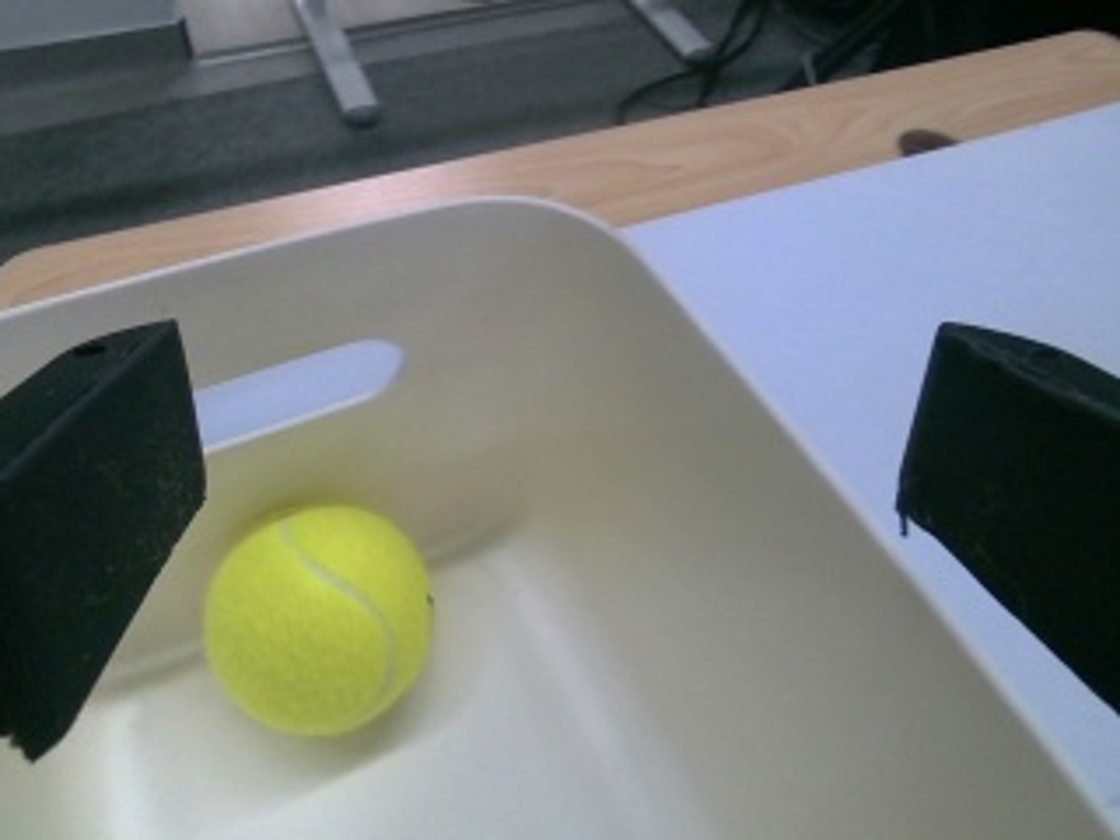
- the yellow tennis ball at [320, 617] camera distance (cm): 21.2
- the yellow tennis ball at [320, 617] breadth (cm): 6.6
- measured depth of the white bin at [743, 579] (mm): 176
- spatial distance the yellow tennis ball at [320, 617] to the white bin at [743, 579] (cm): 11.4
